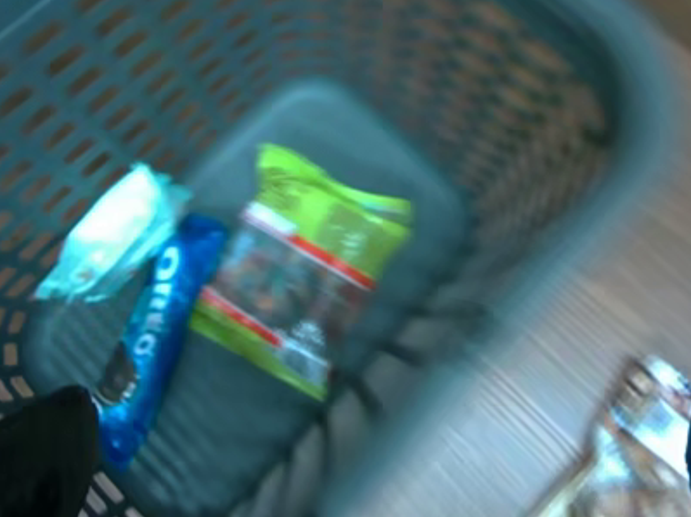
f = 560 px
On the horizontal axis of the image, the gripper is positioned relative to the blue packet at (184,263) on the right.
In this photo, the way the grey basket at (392,38) must go, left or right, to reach the blue packet is left.
The way the blue packet must go, vertically in the frame, to land at the grey basket at (392,38) is up.
